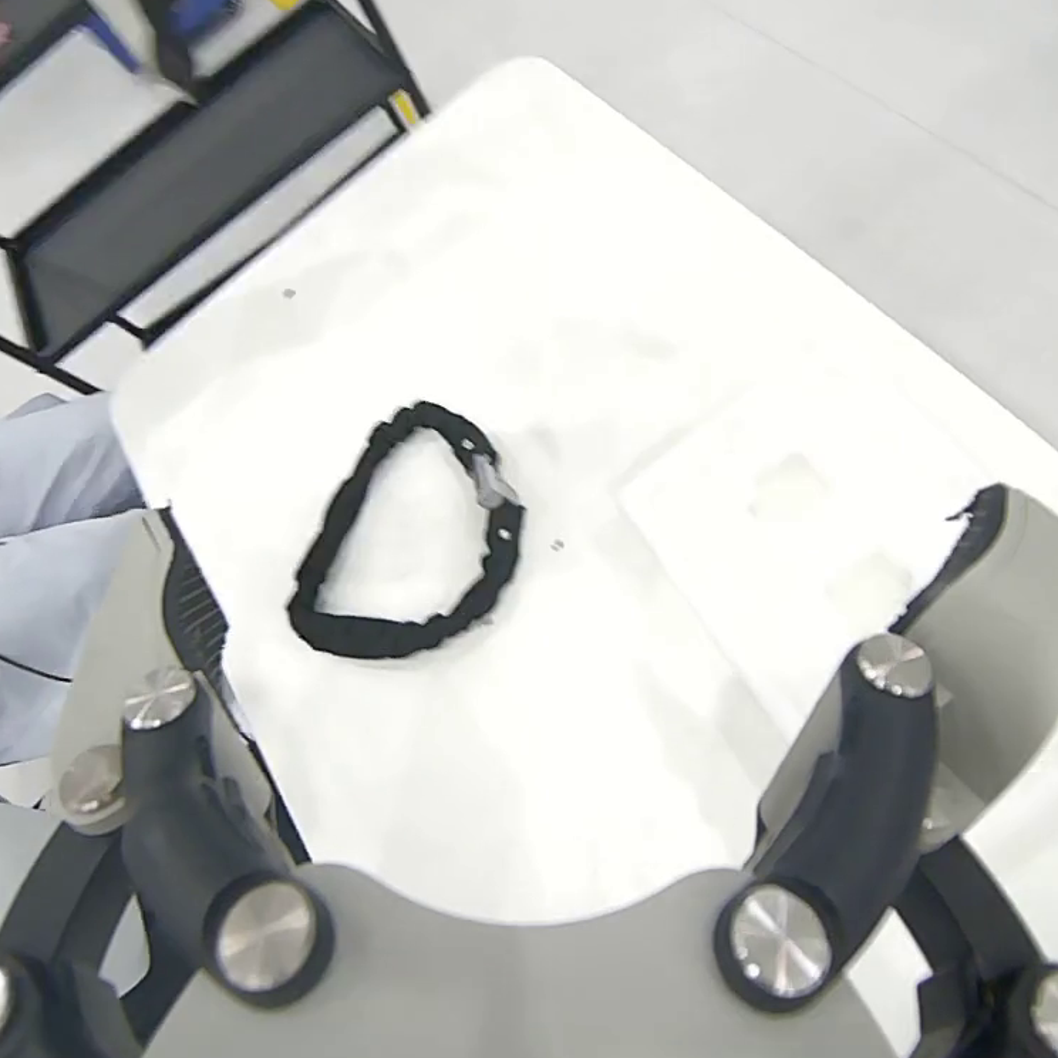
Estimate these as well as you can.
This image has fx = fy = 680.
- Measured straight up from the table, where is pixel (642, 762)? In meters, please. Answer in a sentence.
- Its height is 0.000 m.
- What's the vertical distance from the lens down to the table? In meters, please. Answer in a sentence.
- The camera is at 0.503 m.
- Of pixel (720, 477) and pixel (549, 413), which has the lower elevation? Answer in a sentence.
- It's pixel (549, 413).
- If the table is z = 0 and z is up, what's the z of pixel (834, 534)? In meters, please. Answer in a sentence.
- It's 0.028 m up.
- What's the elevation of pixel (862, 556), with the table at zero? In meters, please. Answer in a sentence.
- It's 0.027 m up.
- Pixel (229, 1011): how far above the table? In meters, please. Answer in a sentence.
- It's 0.446 m up.
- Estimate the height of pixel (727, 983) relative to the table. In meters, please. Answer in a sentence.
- It's 0.434 m up.
